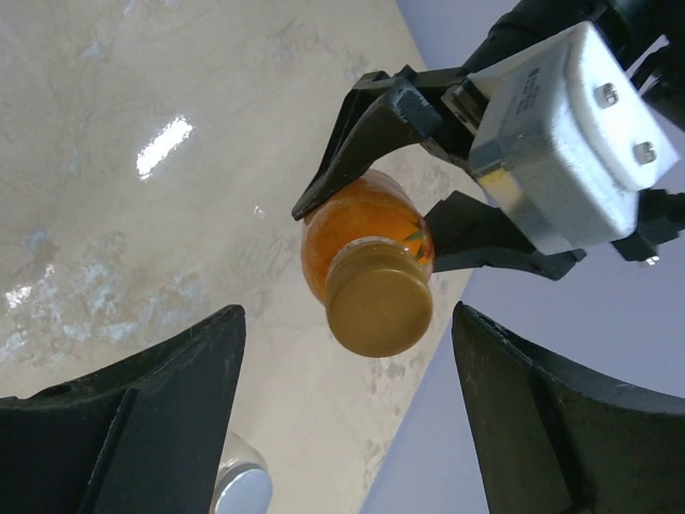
Prompt: Can you tell me if the gold cap at <379, 302> is too wide for a gripper that opens to 7.5 centimetres?
[A] Yes
[B] No
Response: [B]

Prompt: The location of the orange bottle at <367, 245>: how do I move the gold cap at <379, 302> there, using the camera's left/right, up/down and forward/back?
[A] 0.4 centimetres to the left / 2.0 centimetres down / 1.2 centimetres forward
[B] 0.4 centimetres to the left / 2.0 centimetres up / 1.2 centimetres forward
Response: [B]

